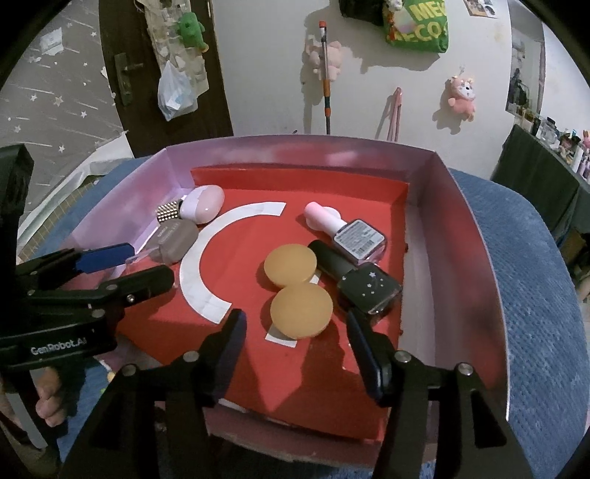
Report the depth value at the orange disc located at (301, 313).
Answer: 13.1 cm
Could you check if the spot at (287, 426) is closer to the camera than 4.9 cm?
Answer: no
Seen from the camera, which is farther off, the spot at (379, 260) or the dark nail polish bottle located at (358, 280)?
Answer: the spot at (379, 260)
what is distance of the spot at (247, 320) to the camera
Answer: 15.1 cm
